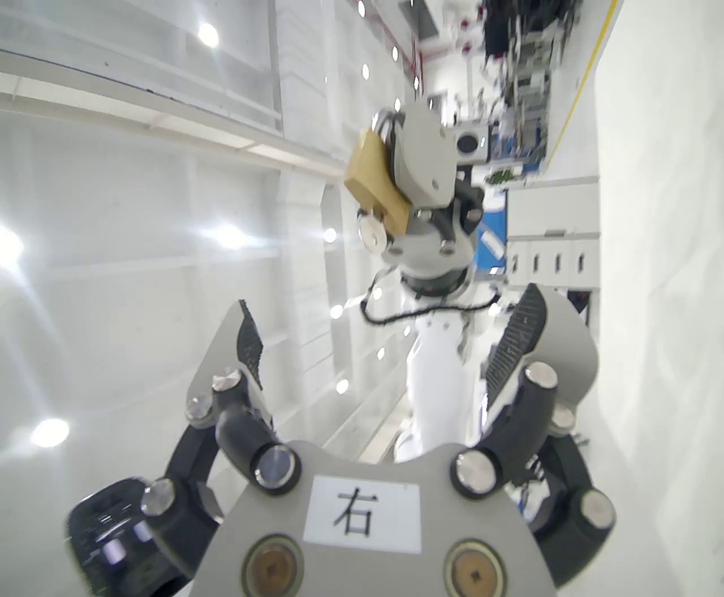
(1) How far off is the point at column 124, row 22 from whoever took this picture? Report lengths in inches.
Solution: Its depth is about 88.7 in.
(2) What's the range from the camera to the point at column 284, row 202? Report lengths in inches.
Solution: I'd estimate 157.4 in.
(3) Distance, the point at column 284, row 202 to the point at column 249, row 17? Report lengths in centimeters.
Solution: They're about 249.8 cm apart.
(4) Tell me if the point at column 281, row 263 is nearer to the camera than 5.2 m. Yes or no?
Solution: yes
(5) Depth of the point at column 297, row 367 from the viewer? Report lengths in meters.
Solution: About 4.290 m.
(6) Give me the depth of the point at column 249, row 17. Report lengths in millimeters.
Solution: Estimated at 3380 mm.
